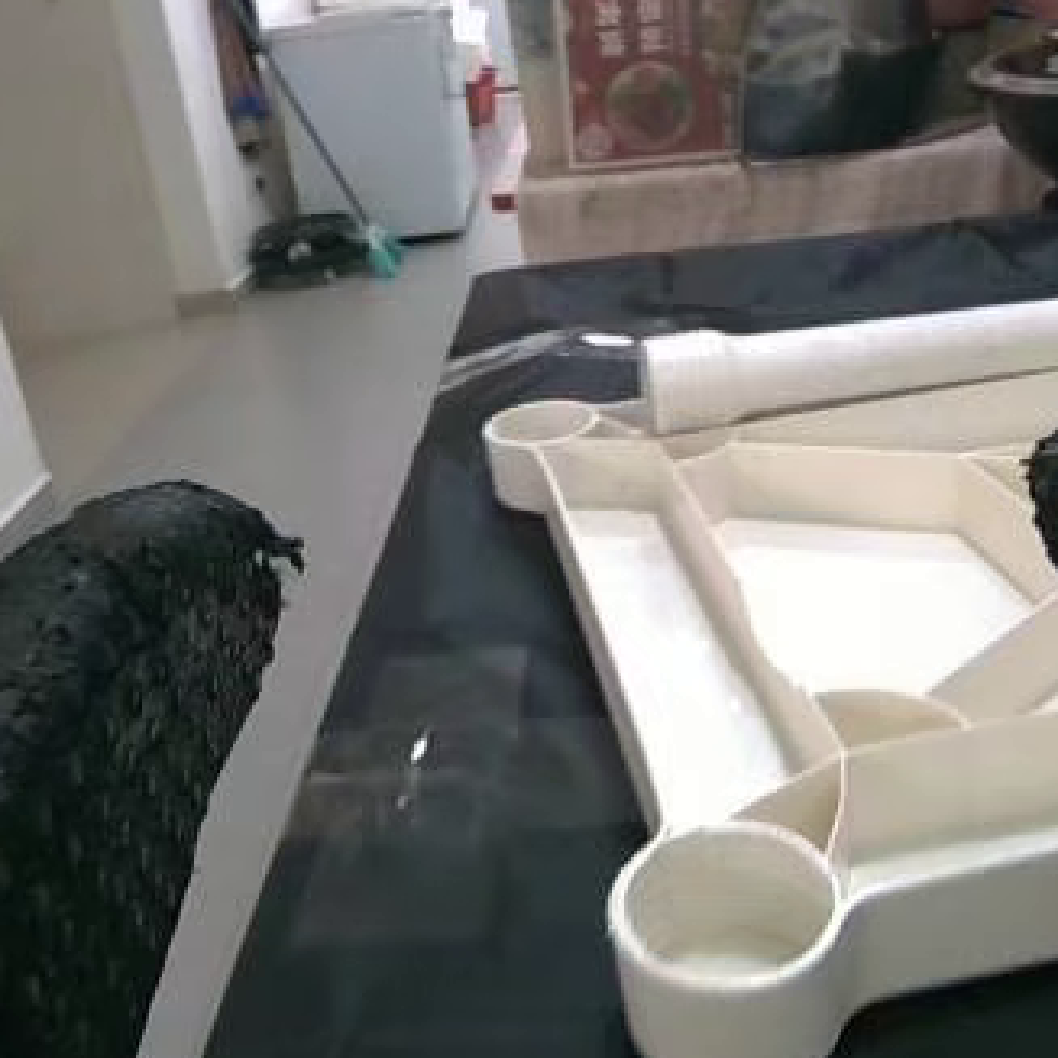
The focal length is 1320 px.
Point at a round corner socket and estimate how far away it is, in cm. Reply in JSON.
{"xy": [723, 917], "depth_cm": 30.8}
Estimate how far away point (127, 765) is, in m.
0.07
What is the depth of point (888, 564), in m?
0.50
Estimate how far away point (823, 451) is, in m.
0.53
